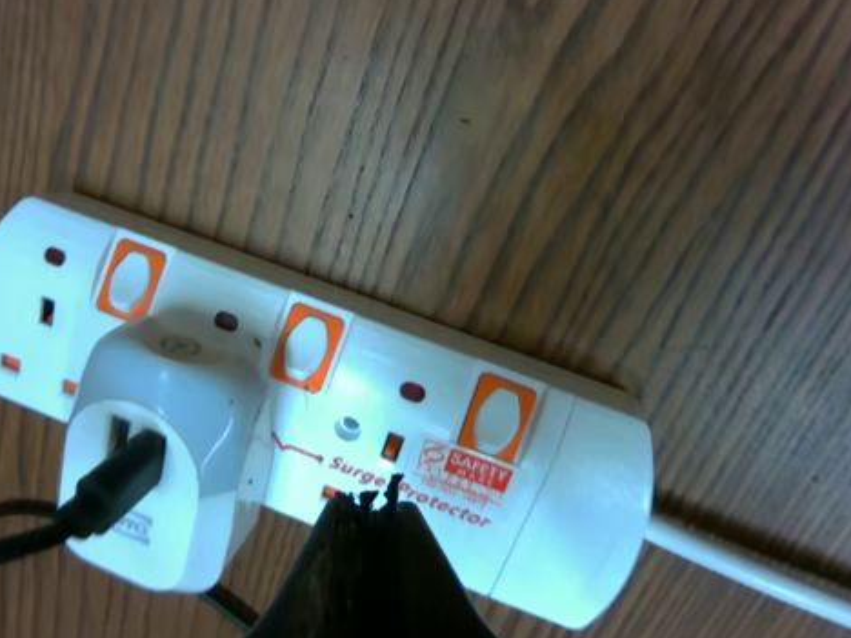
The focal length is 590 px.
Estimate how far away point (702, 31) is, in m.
0.14
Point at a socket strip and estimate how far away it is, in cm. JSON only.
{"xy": [513, 442], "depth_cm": 15.4}
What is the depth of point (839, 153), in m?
0.14
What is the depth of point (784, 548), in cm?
17.2
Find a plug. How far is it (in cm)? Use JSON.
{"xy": [170, 380], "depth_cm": 13.1}
